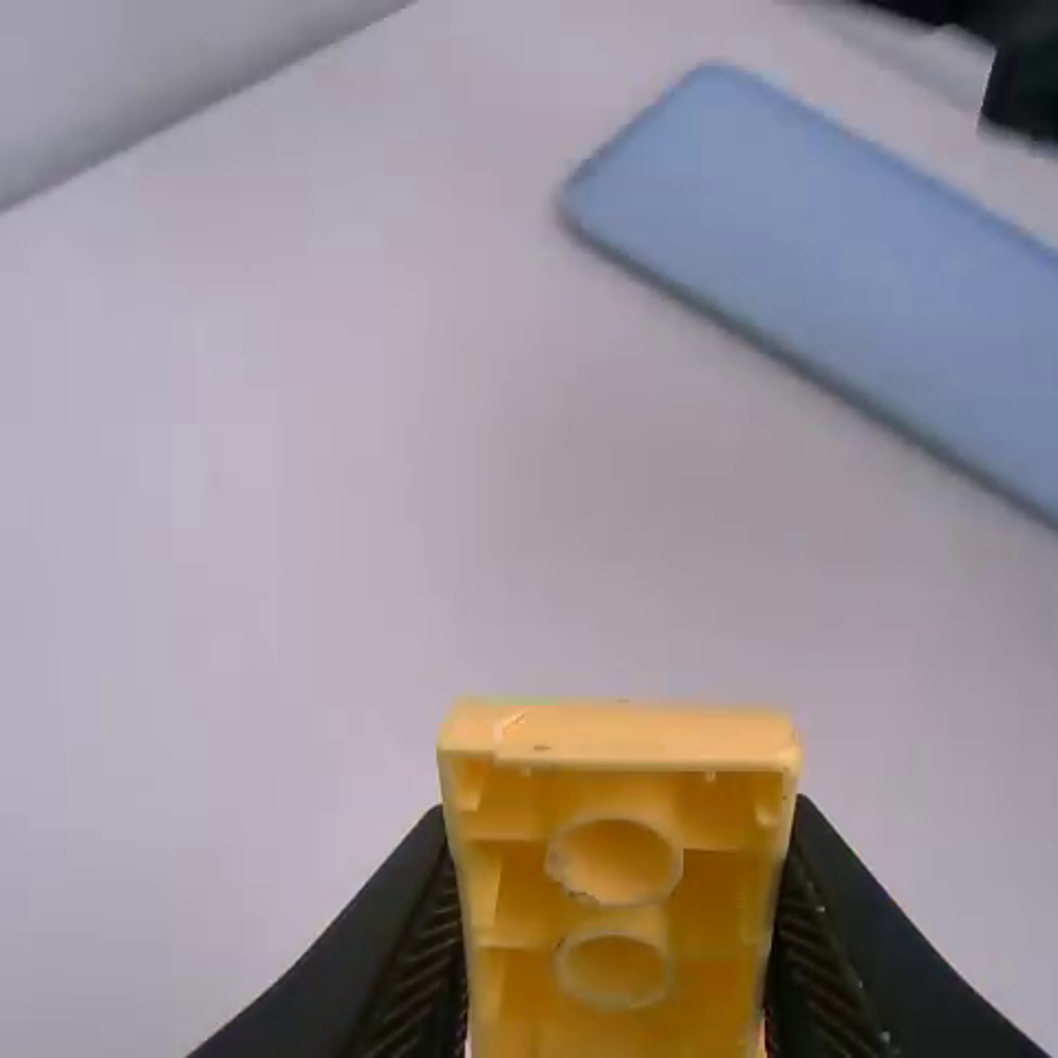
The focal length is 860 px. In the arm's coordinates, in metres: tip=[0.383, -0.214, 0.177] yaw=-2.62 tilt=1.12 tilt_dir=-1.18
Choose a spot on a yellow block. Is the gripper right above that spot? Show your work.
Yellow block: at (618, 882)
Where the gripper would land: (618, 849)
Error right in the picture ≈ -0.003 m
Error up in the picture ≈ -0.007 m
Picture right, in the arm's axes = (cos(yaw), sin(yaw)) = (cos(-2.62), sin(-2.62)) = (-0.867, -0.498)
Picture up, in the arm's axes = (-sin(yaw), cos(yaw)) = (0.498, -0.867)
Move = error right · picture right + error up · picture up = -0.003 · (-0.867, -0.498) + (-0.007) · (0.498, -0.867) = (-0.001, 0.008) m
New position = tip + move = (0.383, -0.214) + (-0.001, 0.008) = (0.382, -0.206) m
Distance to move = √((-0.001)² + 0.008²) = 0.008 m
Lined up (within 0.02 m)? 0.008 < 0.02, so yes
